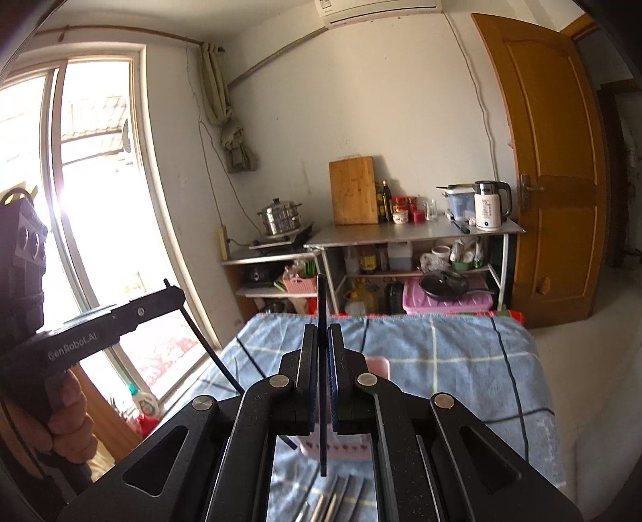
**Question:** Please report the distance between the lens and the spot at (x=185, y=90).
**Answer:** In this image, the depth of the spot at (x=185, y=90) is roughly 117.1 cm.

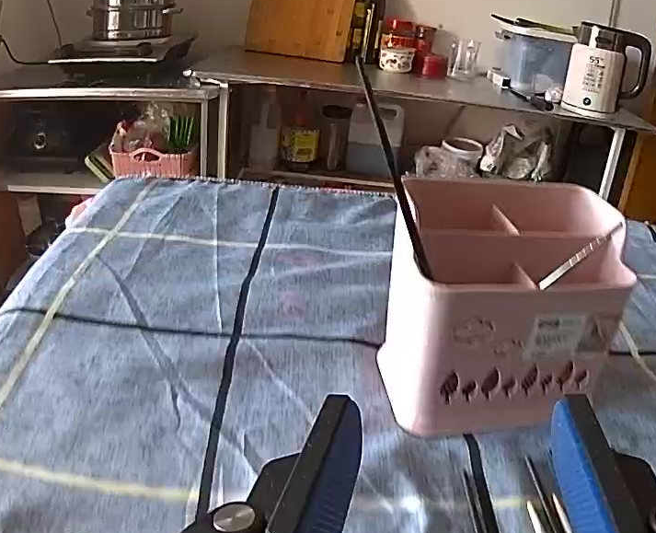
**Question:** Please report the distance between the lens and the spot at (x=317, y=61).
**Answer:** In this image, the depth of the spot at (x=317, y=61) is roughly 157.8 cm.

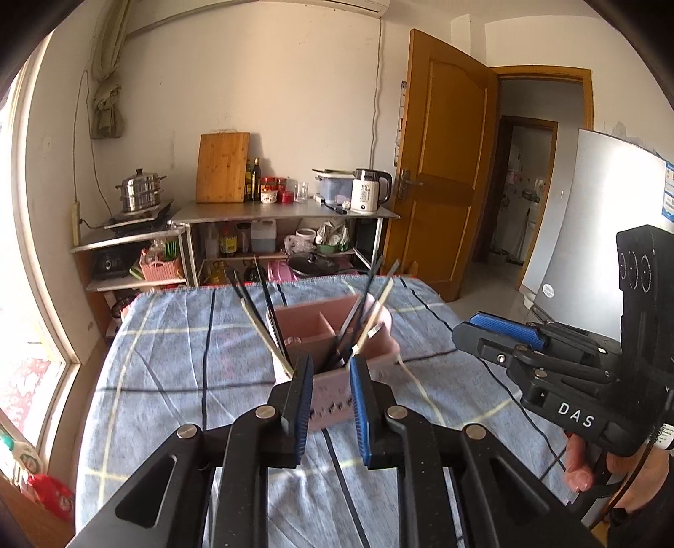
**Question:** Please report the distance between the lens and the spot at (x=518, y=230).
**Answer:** In this image, the depth of the spot at (x=518, y=230) is roughly 306.2 cm.

